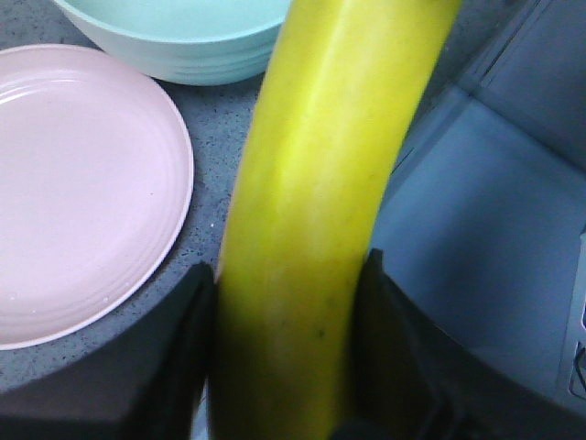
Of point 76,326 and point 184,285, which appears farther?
point 76,326

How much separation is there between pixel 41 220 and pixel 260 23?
0.668 ft

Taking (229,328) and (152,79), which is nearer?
(229,328)

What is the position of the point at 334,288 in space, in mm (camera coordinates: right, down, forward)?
(10, 21, 107)

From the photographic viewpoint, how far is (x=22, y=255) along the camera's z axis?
0.909 feet

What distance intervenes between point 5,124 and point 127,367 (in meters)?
0.297

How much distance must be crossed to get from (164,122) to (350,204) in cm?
22.6

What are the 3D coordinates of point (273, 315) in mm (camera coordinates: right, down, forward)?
(-5, 27, 104)

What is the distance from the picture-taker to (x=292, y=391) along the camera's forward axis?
10.6 centimetres

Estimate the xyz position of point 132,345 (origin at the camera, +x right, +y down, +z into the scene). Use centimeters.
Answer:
(-2.9, 2.6, 8.0)

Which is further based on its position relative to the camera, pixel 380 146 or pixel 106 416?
pixel 380 146

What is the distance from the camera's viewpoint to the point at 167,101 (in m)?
0.296

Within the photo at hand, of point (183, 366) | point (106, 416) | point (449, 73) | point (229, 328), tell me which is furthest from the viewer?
point (449, 73)

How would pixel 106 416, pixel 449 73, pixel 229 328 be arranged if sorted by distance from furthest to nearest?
1. pixel 449 73
2. pixel 229 328
3. pixel 106 416

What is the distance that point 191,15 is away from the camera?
34.2 cm

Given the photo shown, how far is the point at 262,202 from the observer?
0.341 ft

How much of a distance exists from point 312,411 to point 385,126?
6.9cm

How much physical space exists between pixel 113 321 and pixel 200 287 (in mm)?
191

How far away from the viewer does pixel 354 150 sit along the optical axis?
10.1cm

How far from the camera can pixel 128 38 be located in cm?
23.1

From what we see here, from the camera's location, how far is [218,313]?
0.114 metres

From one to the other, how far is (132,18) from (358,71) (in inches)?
11.12

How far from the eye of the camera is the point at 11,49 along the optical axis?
0.988ft
